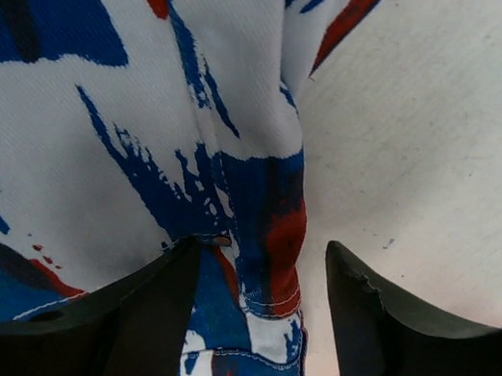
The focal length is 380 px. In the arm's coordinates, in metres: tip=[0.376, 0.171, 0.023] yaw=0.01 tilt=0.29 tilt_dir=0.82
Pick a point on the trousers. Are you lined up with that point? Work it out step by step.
Trousers: at (267, 254)
Going straight down, the gripper lands at: (257, 243)
Gap right in the image: about 0.001 m
Gap up in the image: about 0.013 m, ignoring height (the point only appears below the landing spot because of the viewpoint)
Image right, in the arm's axes = (cos(yaw), sin(yaw)) = (cos(0.01), sin(0.01)) = (1.000, 0.010)
Image up, in the arm's axes = (-sin(yaw), cos(yaw)) = (-0.010, 1.000)
Move = gap right * image right + gap up * image up = 0.001 * (1.000, 0.010) + 0.013 * (-0.010, 1.000) = (0.001, 0.013) m
New position = tip + move = (0.376, 0.171) + (0.001, 0.013) = (0.377, 0.184) m
Length of the move = sqrt(0.001^2 + 0.013^2) = 0.013 m
Lined up (within 0.02 m)? 0.013 < 0.02, so yes
